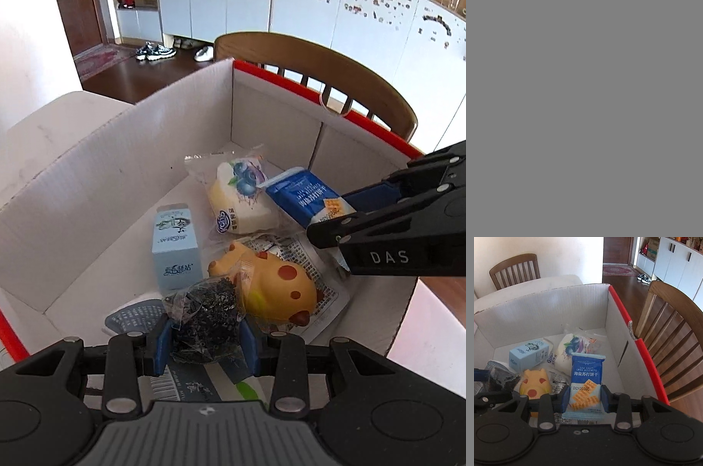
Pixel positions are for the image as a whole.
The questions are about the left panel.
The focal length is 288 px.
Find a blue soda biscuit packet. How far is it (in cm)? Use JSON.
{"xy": [305, 196], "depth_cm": 20.2}
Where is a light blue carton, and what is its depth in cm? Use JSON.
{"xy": [175, 245], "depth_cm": 18.4}
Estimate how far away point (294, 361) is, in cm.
8.0
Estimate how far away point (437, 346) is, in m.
0.218
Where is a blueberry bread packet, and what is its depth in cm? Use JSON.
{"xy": [240, 196], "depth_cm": 22.5}
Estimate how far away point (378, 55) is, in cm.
108.5
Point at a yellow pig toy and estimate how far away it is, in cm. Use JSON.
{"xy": [267, 288], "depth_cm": 16.8}
